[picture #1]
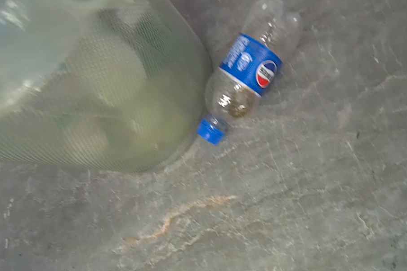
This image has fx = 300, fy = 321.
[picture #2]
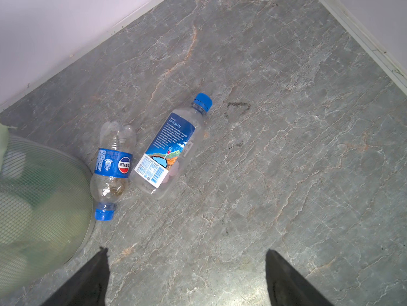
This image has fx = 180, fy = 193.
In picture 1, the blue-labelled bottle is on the right.
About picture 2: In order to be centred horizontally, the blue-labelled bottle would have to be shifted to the right.
